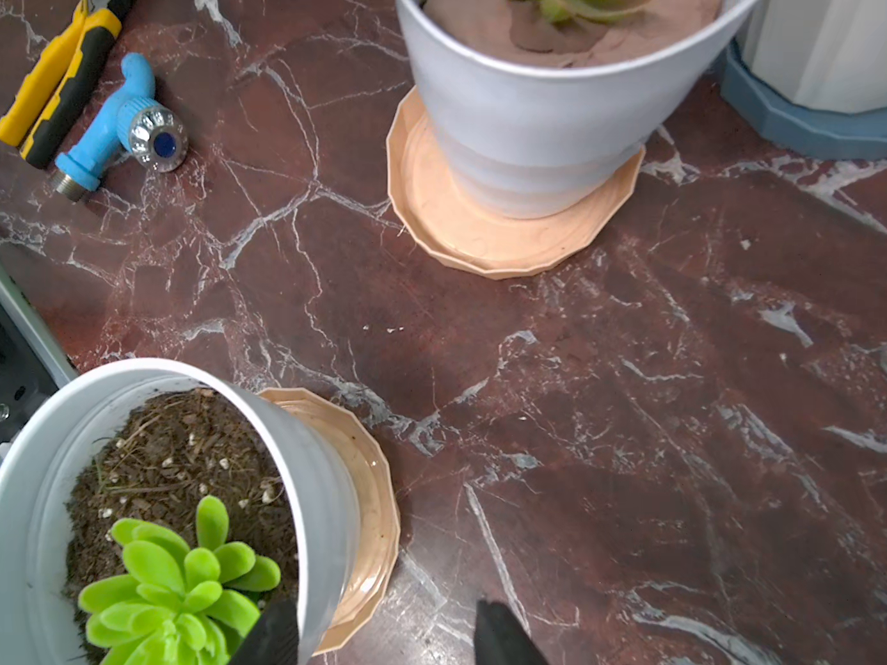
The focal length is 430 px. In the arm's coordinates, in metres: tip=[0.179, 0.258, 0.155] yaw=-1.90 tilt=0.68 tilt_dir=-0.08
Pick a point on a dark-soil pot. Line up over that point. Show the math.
Dark-soil pot: pixel (17, 564)
Going straight down, the gripper lands at: (437, 531)
Error right in the picture ≈ -0.150 m
Error up in the picture ≈ -0.003 m
Picture right, in the arm's axes = (cos(yaw), sin(yaw)) = (cos(-1.90), sin(-1.90)) = (-0.323, -0.946)
Picture up, in the arm's axes = (-sin(yaw), cos(yaw)) = (0.946, -0.323)
Move = error right × picture right + error up × picture up = -0.150 × (-0.323, -0.946) + (-0.003) × (0.946, -0.323) = (0.046, 0.143) m
Target = tip + move = (0.179, 0.258) + (0.046, 0.143) = (0.225, 0.401) m
Distance to move = √(0.046² + 0.143²) = 0.150 m
Lined up already (within 0.02 m)? 0.150 ≥ 0.02, so no
